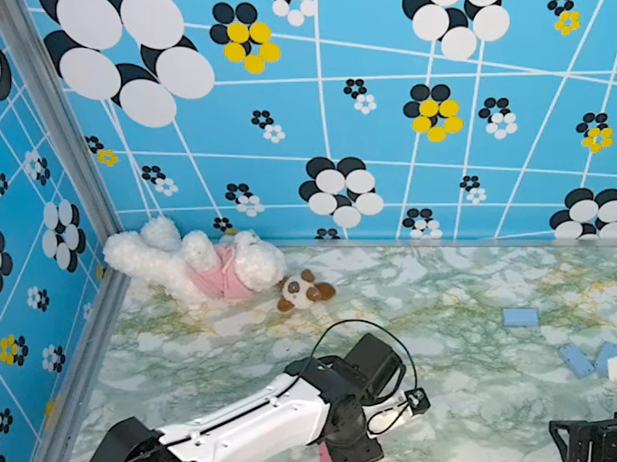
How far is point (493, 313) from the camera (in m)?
1.12
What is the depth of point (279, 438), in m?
0.57
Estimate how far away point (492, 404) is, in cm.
100.5
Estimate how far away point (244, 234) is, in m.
1.09
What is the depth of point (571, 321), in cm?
110.9
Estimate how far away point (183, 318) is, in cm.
111.5
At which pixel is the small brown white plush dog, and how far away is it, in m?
(301, 291), 1.112 m
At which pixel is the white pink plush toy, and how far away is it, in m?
(194, 269), 1.036 m
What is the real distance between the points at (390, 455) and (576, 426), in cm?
35.2
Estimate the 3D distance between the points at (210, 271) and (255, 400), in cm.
50.9
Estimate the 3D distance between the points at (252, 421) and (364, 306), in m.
0.60
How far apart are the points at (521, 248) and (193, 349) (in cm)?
65.6
